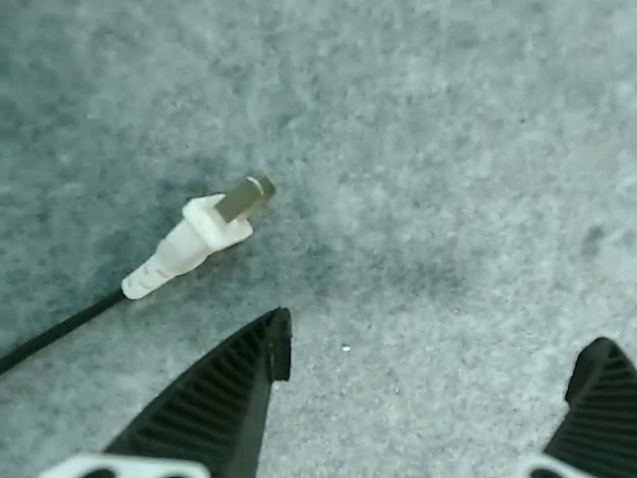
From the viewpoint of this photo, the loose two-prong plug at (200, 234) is 11.2 cm away.
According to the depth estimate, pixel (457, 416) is 15.1 cm from the camera.
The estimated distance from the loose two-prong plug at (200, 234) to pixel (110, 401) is 7.4 cm.
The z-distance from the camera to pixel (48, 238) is 13.2 cm.
